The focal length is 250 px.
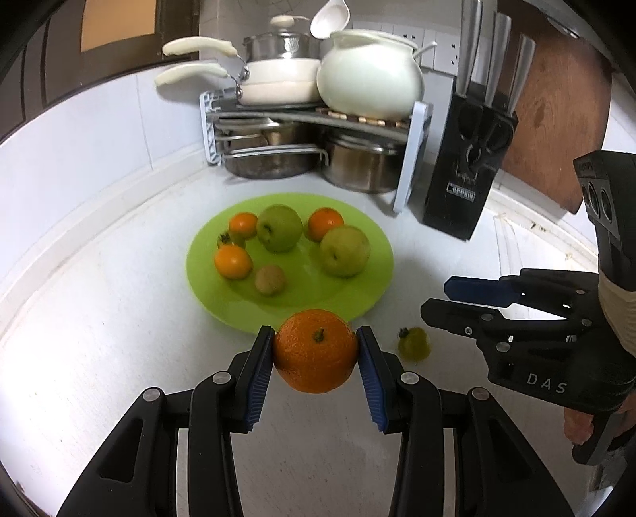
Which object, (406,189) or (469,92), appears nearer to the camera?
(469,92)

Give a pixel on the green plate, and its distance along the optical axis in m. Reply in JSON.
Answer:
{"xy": [370, 286], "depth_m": 0.225}

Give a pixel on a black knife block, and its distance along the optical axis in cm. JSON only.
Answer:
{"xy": [465, 167], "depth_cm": 25.9}

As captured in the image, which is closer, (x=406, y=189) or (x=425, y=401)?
(x=425, y=401)

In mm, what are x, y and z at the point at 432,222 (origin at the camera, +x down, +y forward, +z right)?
(-70, 326, 171)

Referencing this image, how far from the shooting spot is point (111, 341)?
6.91 inches

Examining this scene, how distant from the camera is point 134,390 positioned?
0.148 metres

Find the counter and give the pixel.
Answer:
(99,318)

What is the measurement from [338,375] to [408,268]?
20.2 centimetres

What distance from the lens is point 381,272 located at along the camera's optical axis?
237 mm

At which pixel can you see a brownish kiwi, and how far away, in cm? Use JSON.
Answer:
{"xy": [270, 279], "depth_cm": 21.6}

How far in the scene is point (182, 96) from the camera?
33.1 centimetres

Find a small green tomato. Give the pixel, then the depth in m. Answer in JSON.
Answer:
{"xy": [227, 239], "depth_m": 0.244}

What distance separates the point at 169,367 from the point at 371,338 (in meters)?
0.171

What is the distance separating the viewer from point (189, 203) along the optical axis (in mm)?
357

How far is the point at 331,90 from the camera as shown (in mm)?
261

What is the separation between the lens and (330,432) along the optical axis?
146 mm

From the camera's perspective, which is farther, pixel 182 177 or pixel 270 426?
pixel 182 177

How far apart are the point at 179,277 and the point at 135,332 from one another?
0.080 meters

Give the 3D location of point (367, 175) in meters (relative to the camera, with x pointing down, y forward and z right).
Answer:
(-0.152, 0.368, 0.083)

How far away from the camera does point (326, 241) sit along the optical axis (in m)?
0.227

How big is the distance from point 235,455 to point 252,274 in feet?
0.560
